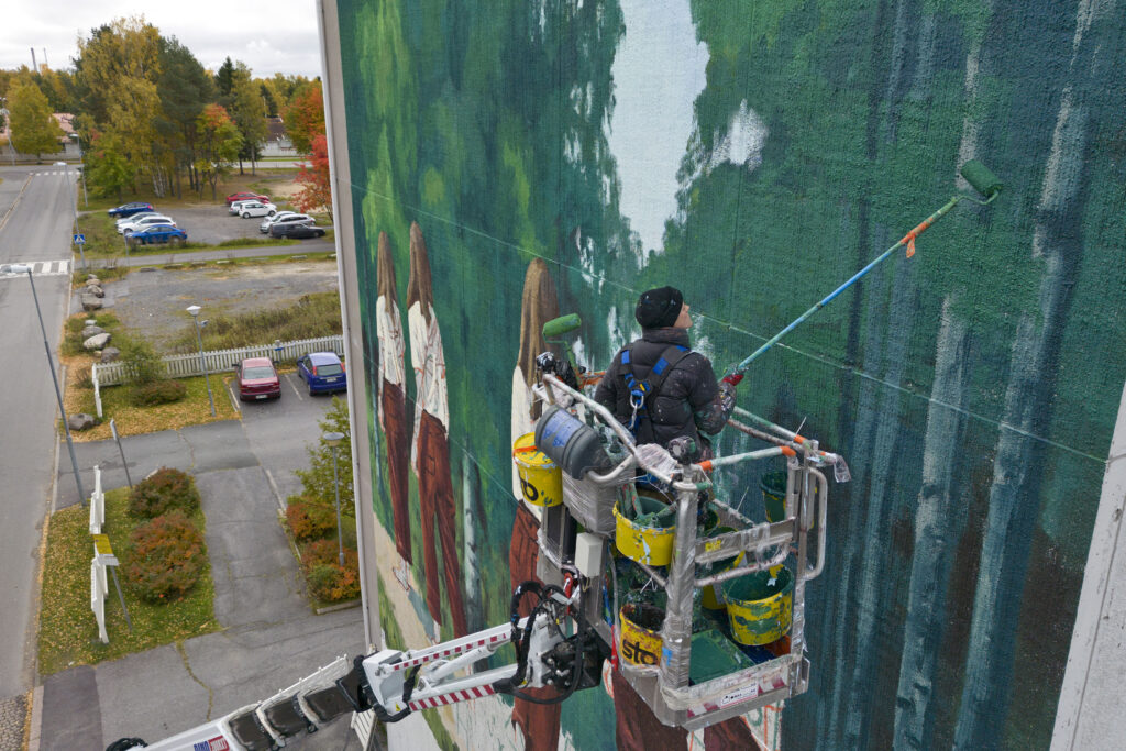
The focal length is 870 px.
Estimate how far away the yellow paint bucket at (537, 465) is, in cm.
458.6
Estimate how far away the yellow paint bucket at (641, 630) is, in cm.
394.5
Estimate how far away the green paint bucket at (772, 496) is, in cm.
449.2
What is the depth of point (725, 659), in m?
4.180
